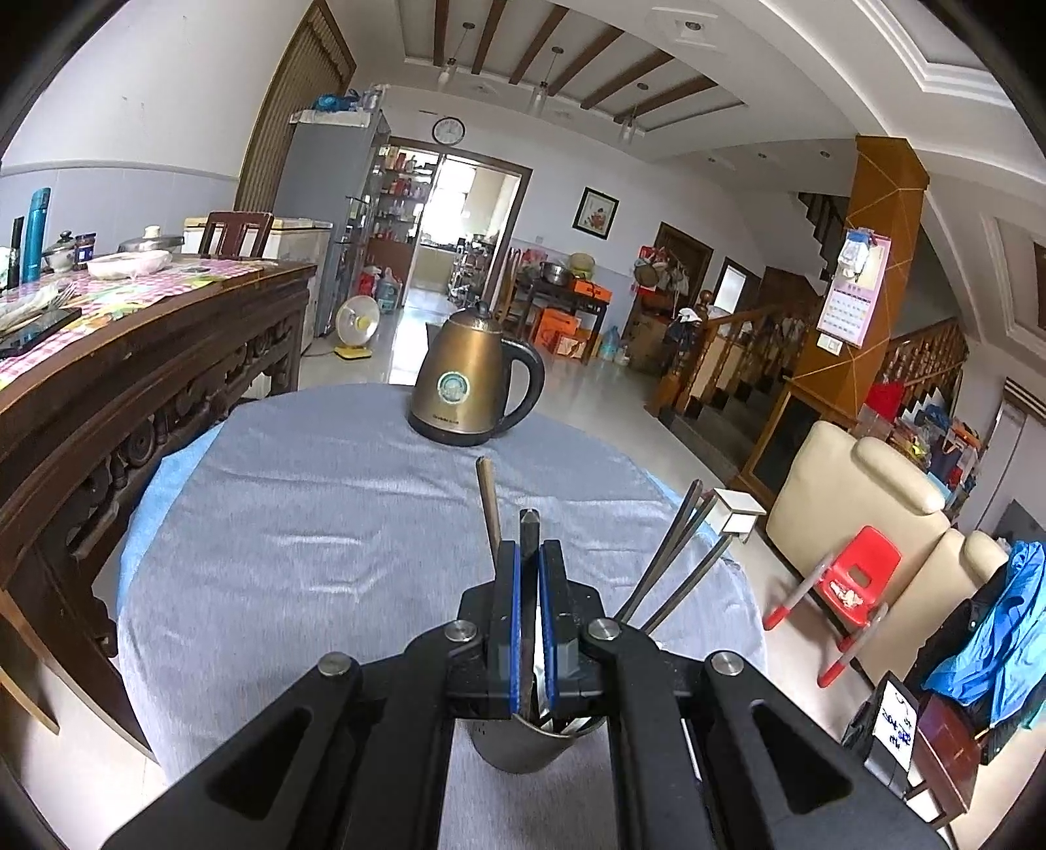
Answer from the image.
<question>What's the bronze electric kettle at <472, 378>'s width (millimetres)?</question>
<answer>About 206 millimetres, judging by the image.</answer>
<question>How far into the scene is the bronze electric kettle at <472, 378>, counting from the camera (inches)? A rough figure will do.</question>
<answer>I'd say 25 inches.</answer>
